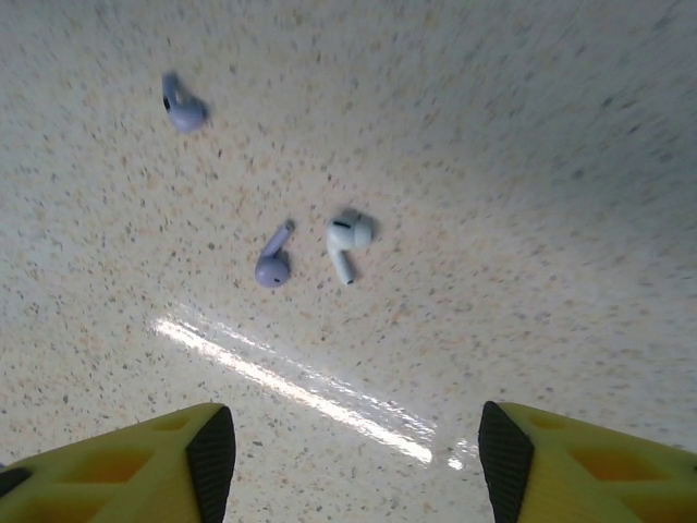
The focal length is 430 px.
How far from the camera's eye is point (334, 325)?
0.22 m

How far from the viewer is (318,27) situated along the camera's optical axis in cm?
20.3

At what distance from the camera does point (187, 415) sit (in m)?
0.08

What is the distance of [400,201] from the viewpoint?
20.4cm

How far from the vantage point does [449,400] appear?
21.0cm

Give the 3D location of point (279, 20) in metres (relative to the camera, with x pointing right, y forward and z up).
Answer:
(-0.034, 0.206, 0.120)

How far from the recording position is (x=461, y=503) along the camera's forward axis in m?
0.21

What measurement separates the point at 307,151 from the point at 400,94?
52mm

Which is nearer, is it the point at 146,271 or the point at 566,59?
the point at 566,59

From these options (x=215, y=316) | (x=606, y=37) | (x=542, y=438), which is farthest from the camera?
(x=215, y=316)

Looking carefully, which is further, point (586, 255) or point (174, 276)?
point (174, 276)

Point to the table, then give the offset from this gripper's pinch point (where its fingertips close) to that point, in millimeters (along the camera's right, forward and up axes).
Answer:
(545, 163), offset (86, 97, 80)

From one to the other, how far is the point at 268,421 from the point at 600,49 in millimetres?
238

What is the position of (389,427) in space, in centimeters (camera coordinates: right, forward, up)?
(2.0, 21.7, -8.3)

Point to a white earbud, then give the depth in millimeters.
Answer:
(349, 234), 198 millimeters

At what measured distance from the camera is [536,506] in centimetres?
6.6

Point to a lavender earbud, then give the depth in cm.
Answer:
(272, 262), 21.1 cm

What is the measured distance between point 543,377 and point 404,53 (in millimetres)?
165

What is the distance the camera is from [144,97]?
0.22 metres

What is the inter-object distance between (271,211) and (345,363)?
86 millimetres
